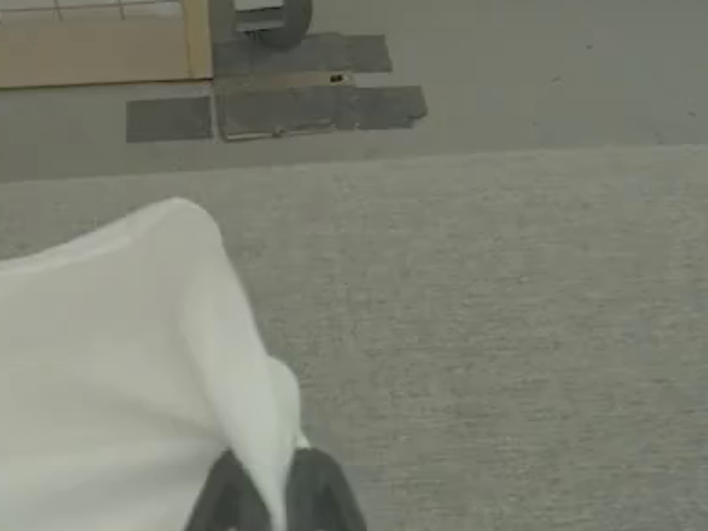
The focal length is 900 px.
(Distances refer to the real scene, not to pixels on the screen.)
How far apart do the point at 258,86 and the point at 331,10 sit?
12.8cm

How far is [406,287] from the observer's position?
0.748ft

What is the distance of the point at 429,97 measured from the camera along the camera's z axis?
79.8 cm

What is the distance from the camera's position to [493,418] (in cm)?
20.3

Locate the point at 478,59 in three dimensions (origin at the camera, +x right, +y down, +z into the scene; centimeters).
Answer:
(10.6, -17.7, 83.4)

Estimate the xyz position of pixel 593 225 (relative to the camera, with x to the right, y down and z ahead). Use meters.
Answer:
(0.063, -0.010, 0.250)

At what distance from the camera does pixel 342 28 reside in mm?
848

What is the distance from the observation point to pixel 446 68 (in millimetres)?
823

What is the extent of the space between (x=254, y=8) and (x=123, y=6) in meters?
0.103

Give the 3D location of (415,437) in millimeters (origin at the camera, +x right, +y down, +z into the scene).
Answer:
(14, 38, 198)

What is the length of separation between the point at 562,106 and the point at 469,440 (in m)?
0.644

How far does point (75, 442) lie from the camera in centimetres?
17.3

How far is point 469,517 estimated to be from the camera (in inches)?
7.35

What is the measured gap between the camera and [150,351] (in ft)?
0.618

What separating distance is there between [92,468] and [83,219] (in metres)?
0.097

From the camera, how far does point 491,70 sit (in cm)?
82.6
